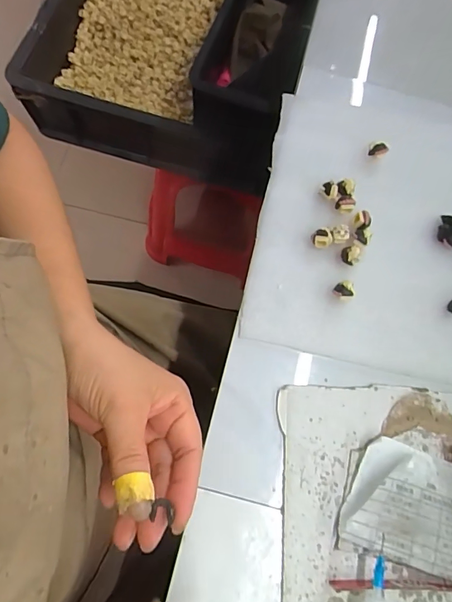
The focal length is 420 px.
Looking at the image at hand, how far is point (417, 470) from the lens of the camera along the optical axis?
30.1cm

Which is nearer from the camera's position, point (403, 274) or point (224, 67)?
point (403, 274)

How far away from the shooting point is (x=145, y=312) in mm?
480

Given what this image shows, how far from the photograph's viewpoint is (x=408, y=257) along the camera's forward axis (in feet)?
1.19

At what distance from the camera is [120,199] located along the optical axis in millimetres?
1171

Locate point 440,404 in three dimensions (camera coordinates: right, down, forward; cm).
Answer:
(16.4, 8.0, 32.4)

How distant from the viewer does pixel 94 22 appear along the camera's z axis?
0.74m

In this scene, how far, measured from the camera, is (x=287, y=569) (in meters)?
0.28

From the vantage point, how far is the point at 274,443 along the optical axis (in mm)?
308

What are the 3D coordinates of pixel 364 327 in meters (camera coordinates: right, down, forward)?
(0.111, 0.021, 0.342)

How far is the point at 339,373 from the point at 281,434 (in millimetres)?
65

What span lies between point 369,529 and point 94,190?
1099 millimetres

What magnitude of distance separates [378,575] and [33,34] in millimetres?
785

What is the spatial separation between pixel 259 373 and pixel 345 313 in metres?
0.09

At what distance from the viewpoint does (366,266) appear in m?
0.35

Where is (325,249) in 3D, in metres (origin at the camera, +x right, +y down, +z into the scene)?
(0.083, -0.043, 0.357)

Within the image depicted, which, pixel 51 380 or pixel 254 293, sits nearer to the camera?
pixel 51 380

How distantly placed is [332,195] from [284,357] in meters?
0.15

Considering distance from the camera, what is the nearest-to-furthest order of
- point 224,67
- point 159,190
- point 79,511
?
point 79,511
point 224,67
point 159,190

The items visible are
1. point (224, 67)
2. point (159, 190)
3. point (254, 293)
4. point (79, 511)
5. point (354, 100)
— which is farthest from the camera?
point (159, 190)

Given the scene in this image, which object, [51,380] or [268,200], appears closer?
[51,380]

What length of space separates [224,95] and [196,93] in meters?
0.04

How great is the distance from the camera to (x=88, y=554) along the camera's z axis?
0.30 meters
